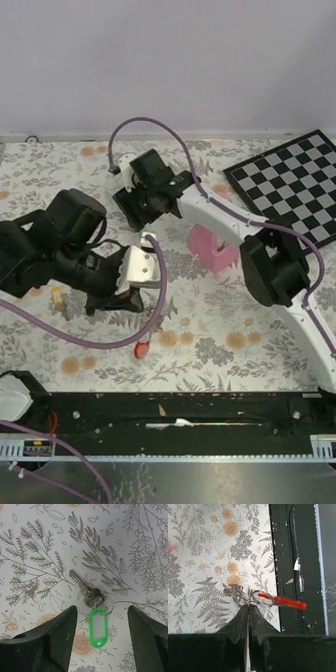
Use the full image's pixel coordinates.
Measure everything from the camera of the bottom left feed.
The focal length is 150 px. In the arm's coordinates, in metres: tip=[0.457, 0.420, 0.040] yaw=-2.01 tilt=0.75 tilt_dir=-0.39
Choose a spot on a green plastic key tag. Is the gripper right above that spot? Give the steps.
Green plastic key tag: at (97, 628)
Where the gripper would land: (103, 602)
Gap right in the image: about -0.007 m
Gap up in the image: about -0.029 m
Image right, in the arm's axes = (cos(yaw), sin(yaw)) = (cos(-2.01), sin(-2.01)) = (-0.425, -0.905)
Image up, in the arm's axes = (-sin(yaw), cos(yaw)) = (0.905, -0.425)
Move = gap right * image right + gap up * image up = -0.007 * (-0.425, -0.905) + (-0.029) * (0.905, -0.425) = (-0.023, 0.019) m
New position = tip + move = (0.457, 0.420) + (-0.023, 0.019) = (0.434, 0.439) m
Distance to move = sqrt((-0.023)^2 + 0.019^2) = 0.030 m
Lined up (within 0.02 m)? 0.030 >= 0.02, so no
